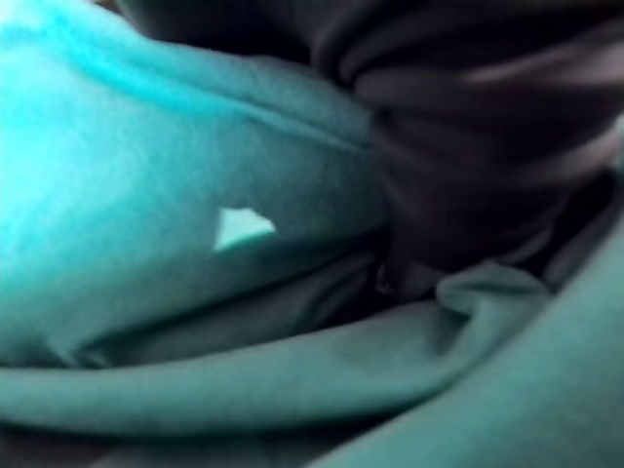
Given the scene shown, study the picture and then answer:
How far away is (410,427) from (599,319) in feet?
0.153

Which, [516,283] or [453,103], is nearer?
[453,103]

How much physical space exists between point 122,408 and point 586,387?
0.113m

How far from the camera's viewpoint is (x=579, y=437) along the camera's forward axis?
6.2 centimetres

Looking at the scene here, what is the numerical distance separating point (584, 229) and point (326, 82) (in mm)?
73

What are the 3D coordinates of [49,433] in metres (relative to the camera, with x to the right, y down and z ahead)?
(-0.080, 0.054, 0.091)

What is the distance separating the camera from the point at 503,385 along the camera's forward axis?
0.068 m

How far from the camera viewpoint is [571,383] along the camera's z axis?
2.49 inches

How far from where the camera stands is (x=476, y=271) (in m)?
0.078

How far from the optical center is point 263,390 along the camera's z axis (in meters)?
0.080

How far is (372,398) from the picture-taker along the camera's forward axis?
0.078 m

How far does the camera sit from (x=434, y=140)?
0.062 metres

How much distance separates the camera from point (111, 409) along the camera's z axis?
0.285 ft

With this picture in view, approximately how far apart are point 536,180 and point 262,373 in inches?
3.01

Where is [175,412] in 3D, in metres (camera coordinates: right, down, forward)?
(-0.039, 0.044, 0.084)

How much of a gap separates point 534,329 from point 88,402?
4.67 inches

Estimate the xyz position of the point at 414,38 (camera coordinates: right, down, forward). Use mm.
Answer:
(15, -34, 49)

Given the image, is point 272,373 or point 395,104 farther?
point 272,373

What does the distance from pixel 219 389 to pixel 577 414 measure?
8.2 centimetres

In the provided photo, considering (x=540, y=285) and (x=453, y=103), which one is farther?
(x=540, y=285)

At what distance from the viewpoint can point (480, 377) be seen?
0.235ft
